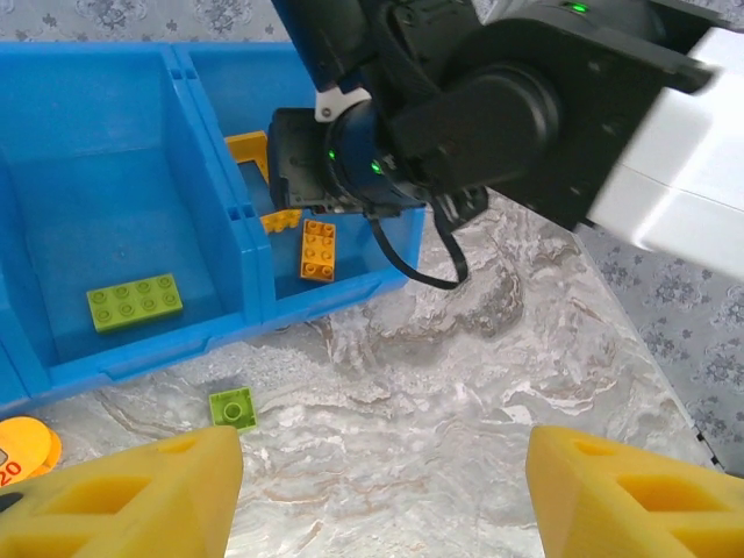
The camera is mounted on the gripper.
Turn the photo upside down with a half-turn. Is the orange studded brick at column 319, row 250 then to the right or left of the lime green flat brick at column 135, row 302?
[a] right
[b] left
b
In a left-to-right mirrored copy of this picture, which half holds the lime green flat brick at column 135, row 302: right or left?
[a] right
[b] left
a
